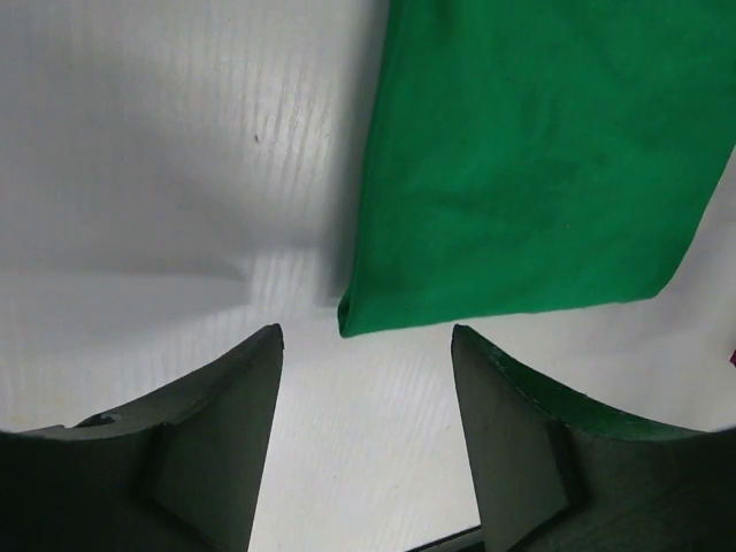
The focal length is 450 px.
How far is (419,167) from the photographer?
0.149 meters

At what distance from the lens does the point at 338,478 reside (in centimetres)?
22.4

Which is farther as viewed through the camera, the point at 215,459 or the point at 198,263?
the point at 198,263

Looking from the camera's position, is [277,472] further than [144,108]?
Yes

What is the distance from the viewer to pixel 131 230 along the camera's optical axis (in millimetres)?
133

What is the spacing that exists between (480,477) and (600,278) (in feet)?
0.494

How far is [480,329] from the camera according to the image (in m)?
0.224

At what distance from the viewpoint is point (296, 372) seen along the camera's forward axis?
18.3 centimetres

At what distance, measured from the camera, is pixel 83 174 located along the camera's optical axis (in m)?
0.121

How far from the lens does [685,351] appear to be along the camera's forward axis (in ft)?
1.150

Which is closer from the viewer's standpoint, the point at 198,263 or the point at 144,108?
the point at 144,108

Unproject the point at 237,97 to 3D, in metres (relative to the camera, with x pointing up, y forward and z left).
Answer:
(0.055, 0.130, 0.037)

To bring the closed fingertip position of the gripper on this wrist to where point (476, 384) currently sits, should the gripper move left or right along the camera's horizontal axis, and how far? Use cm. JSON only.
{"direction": "right", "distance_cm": 3.0}

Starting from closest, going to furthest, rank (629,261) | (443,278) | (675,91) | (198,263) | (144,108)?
(144,108) → (198,263) → (443,278) → (675,91) → (629,261)

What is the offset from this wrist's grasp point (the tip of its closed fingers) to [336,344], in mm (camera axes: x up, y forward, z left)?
(-7, 37, 10)

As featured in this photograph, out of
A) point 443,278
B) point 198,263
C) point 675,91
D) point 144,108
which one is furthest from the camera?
point 675,91

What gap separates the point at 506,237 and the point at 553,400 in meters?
0.104

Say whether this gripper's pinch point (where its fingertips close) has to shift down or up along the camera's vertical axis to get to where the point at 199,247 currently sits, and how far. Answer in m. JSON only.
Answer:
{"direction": "up", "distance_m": 0.029}

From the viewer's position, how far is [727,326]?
366 mm

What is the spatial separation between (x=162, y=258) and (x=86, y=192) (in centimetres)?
2.7

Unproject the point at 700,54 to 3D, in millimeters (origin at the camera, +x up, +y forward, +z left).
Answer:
(105, 201, -152)

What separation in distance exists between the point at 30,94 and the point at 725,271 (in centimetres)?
40.5

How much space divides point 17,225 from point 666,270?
29.6cm

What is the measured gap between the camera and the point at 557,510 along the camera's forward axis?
0.064 metres

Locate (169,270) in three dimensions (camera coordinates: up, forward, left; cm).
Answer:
(0.5, 14.2, 6.2)

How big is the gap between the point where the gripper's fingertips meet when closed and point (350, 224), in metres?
0.043

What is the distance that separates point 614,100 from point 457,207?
88 mm
